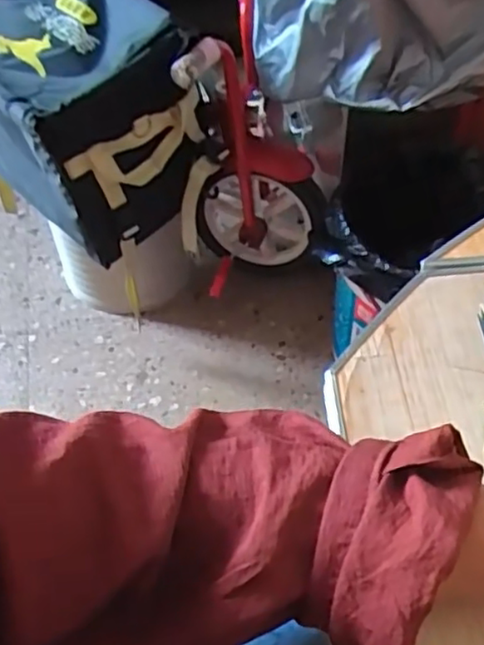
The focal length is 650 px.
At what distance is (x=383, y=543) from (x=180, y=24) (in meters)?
0.860

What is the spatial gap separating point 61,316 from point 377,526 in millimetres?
1200

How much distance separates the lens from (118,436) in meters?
0.292

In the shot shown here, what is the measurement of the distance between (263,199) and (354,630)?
3.628 ft

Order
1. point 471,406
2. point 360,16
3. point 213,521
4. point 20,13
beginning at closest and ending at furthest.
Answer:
point 213,521, point 471,406, point 360,16, point 20,13

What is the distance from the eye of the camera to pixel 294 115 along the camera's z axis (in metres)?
1.481

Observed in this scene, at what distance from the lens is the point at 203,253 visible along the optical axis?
1433 millimetres

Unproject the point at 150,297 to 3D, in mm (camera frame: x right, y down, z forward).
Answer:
(-184, -47, 1337)

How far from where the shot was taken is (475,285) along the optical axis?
405 millimetres

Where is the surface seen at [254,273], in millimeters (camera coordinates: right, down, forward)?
(28, -99, 1368)

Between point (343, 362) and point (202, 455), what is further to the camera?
point (343, 362)

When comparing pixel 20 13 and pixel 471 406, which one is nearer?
pixel 471 406

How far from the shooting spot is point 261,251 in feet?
4.518

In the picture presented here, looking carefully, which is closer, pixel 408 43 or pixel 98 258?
pixel 408 43

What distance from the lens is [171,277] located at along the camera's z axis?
4.284 ft

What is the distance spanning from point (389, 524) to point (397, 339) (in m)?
0.153

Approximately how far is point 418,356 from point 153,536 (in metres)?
0.191

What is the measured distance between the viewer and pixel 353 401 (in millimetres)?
359

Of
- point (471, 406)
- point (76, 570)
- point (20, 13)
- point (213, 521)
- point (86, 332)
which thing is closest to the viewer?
point (76, 570)

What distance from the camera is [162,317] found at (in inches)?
53.35

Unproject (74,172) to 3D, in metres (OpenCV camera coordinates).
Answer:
(-0.237, -0.210, 0.957)

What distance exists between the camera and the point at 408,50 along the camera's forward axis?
0.942 meters

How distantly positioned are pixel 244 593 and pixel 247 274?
1128mm
